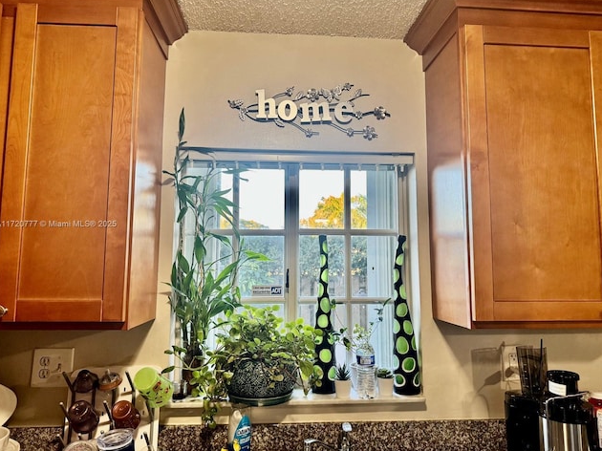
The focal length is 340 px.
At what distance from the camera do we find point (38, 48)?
1.09 metres

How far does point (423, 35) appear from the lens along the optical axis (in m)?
1.39

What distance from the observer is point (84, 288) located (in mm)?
1020

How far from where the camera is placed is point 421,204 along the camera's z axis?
1441mm

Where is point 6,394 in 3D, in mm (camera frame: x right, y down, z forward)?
(-1054, 603, 1224)

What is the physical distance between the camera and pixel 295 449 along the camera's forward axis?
128 cm

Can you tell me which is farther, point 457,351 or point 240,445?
point 457,351

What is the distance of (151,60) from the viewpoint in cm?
123

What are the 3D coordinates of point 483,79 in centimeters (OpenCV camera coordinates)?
(62, -49, 116)

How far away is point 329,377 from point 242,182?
2.93 feet

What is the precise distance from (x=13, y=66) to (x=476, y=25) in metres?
1.52

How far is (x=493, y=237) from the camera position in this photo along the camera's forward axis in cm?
111

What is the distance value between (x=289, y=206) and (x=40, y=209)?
0.89 metres

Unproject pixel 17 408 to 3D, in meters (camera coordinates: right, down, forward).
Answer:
(-1.03, 0.67, 1.25)

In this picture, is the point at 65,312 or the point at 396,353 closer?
the point at 65,312

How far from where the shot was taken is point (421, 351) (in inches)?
54.1

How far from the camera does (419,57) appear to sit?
150cm

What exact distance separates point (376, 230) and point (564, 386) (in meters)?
0.84

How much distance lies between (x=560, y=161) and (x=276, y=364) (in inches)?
47.0

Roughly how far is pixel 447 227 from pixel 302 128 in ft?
2.30

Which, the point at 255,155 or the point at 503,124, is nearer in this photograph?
the point at 503,124
